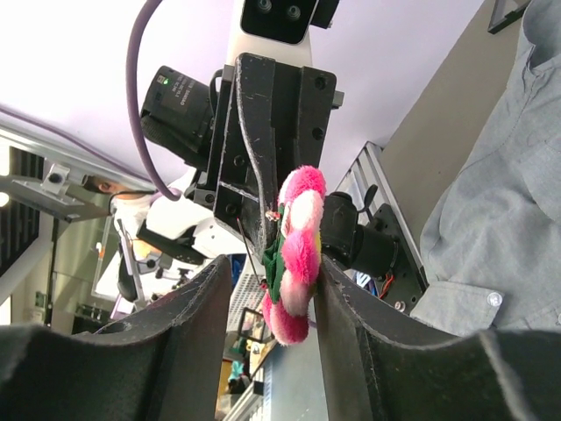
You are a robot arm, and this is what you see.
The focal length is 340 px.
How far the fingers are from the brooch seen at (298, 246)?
3.9 cm
